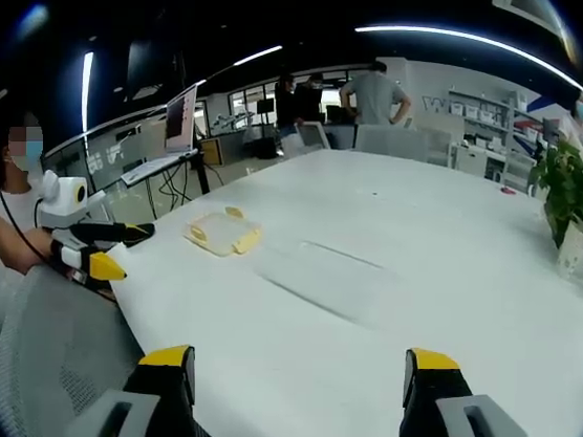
Prompt: Find the depth of the spot at pixel x=267, y=416.
Response: 0.136 meters

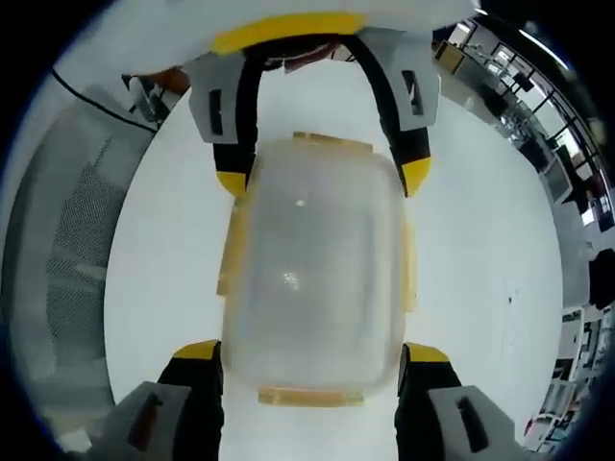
Prompt: Find the depth of the spot at pixel x=360, y=318.
Response: 0.161 meters

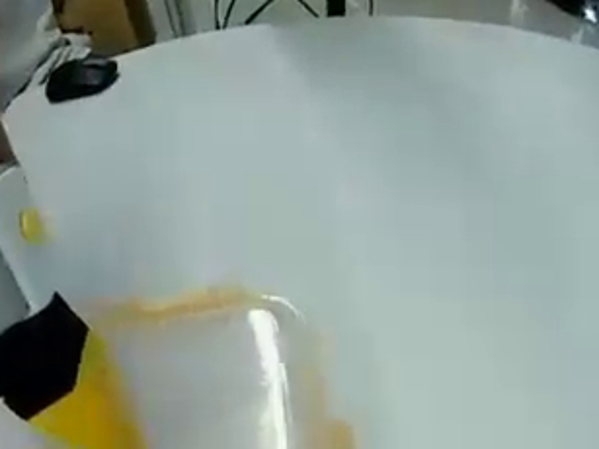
Prompt: Find the depth of the spot at pixel x=141, y=383.
Response: 0.206 meters

